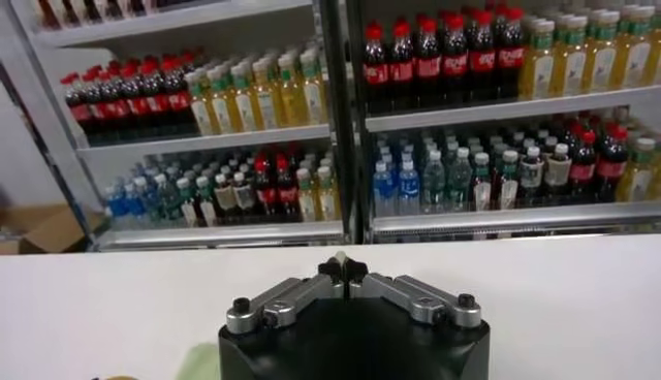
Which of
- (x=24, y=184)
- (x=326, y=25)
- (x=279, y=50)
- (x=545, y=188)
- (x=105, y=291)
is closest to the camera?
(x=105, y=291)

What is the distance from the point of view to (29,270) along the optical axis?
1.281 feet

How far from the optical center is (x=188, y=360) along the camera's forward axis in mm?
250

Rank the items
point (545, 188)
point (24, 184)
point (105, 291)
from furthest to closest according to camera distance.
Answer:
1. point (24, 184)
2. point (545, 188)
3. point (105, 291)

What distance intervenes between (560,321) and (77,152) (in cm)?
140.8

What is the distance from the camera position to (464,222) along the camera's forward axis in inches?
40.78

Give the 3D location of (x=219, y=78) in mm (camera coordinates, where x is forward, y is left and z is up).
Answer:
(1021, 344, 344)

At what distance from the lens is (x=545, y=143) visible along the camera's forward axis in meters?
1.008

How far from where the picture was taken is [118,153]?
112.6 centimetres

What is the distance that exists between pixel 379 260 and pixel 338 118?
65.6 centimetres

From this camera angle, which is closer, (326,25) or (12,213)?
(326,25)

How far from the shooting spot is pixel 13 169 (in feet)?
6.441

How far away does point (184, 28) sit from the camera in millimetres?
1219

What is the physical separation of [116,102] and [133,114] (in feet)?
0.204

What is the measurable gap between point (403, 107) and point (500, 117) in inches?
10.27

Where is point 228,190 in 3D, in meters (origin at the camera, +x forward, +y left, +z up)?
(1.144, 0.353, 0.012)

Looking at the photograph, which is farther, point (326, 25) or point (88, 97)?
point (88, 97)

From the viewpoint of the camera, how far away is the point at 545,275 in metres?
0.278

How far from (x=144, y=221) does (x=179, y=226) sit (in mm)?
130

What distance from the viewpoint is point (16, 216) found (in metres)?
2.092

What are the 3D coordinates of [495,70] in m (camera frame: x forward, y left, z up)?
(0.916, -0.433, 0.332)

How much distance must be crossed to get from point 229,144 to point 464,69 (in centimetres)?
70.8

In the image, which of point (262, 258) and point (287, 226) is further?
point (287, 226)
